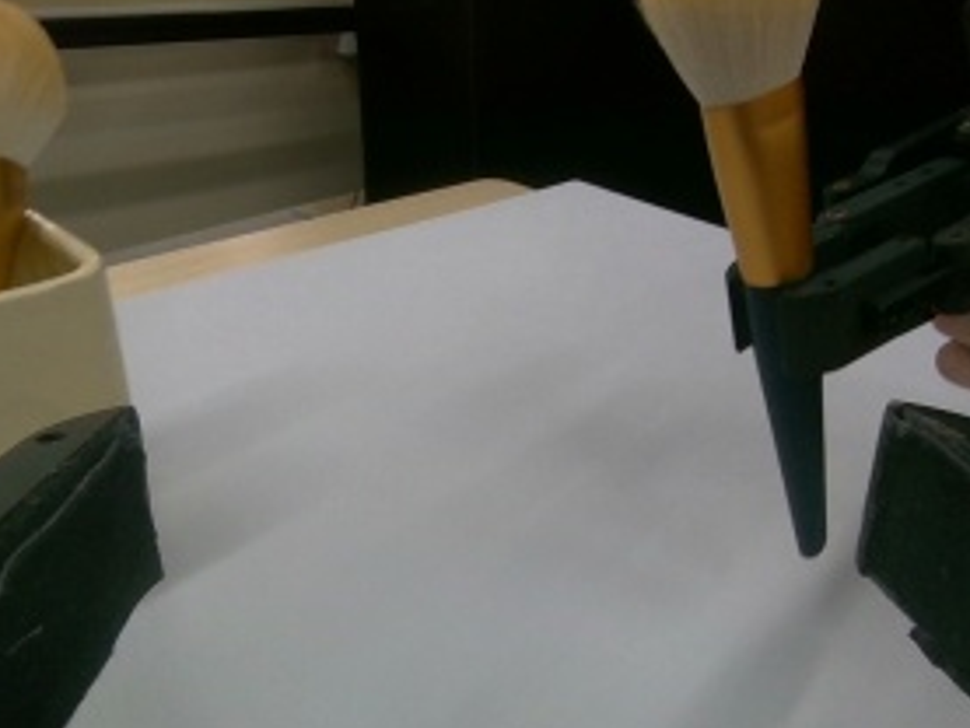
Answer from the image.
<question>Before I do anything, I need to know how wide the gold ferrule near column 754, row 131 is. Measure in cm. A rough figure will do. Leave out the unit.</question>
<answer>2</answer>
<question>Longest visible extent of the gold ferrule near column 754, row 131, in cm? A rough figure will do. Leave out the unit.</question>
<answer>4</answer>
